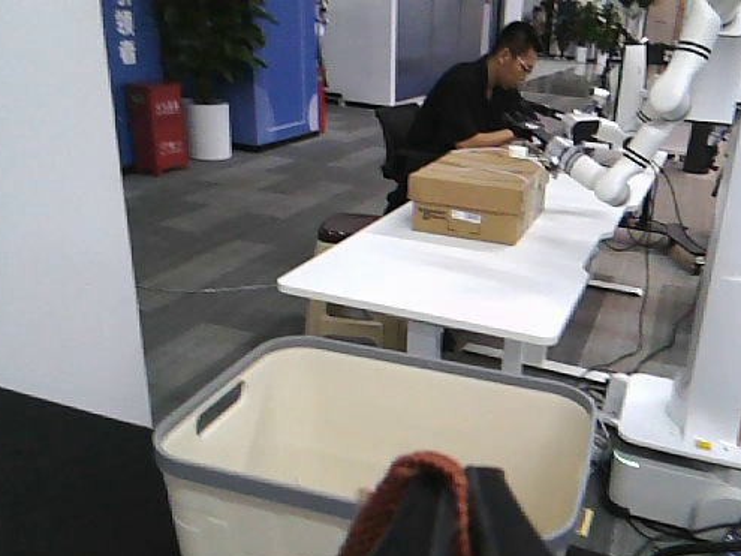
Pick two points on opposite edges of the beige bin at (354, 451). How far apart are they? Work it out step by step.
True size ≈ 38.7 cm
Opposite edges: (176, 533), (580, 390)
Size in pixels = √((580 - 176)² + (533 - 390)²) = 429 px
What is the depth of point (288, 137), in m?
5.712
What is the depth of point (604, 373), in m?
2.771
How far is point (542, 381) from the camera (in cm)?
73.6
